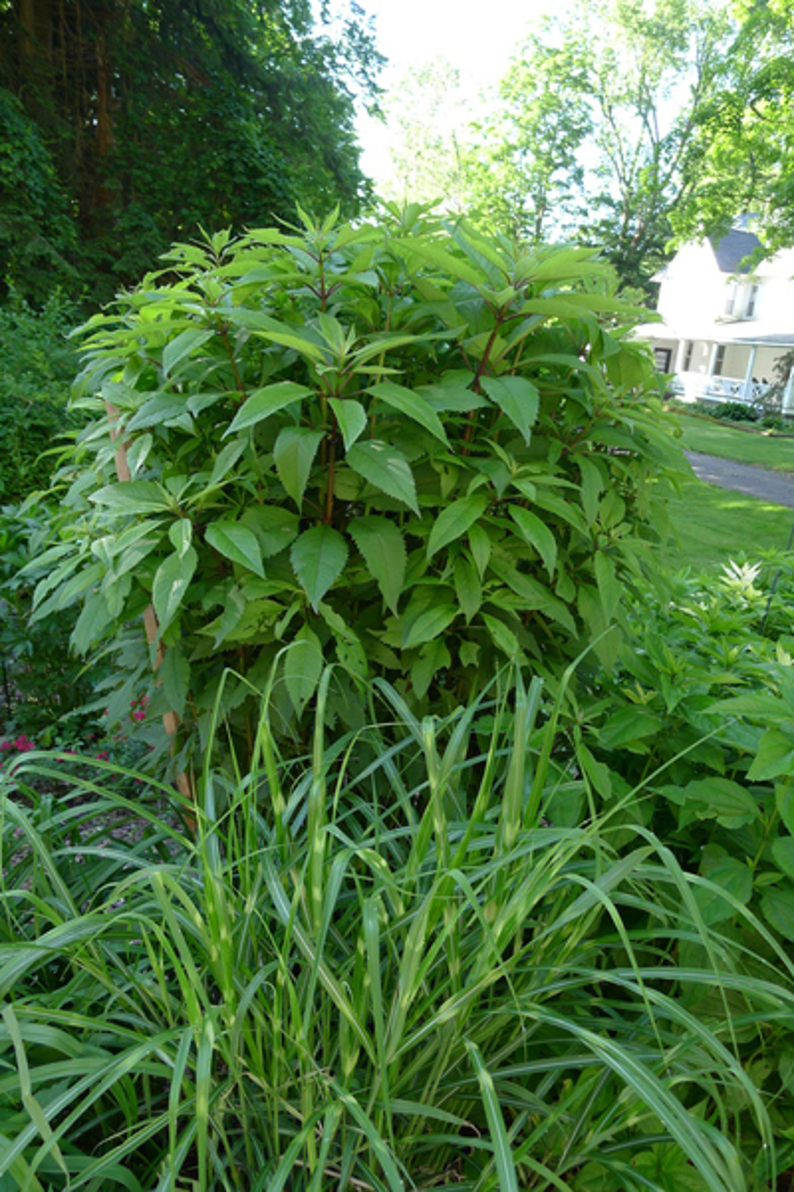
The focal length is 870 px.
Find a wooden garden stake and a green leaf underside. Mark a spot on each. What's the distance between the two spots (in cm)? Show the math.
Wooden garden stake: pixel (149, 612), depth: about 159.6 cm
Green leaf underside: pixel (382, 555), depth: about 144.3 cm
Difference in the image plane: about 44.1 cm
Depth difference = 159.6 - 144.3 = 15.3 cm
Distance = sqrt(difference in the image plane^2 + depth difference^2) = sqrt(44.1^2 + 15.3^2) = 46.7 cm
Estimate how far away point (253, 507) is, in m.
1.484
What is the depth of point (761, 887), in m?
1.393
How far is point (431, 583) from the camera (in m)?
1.522
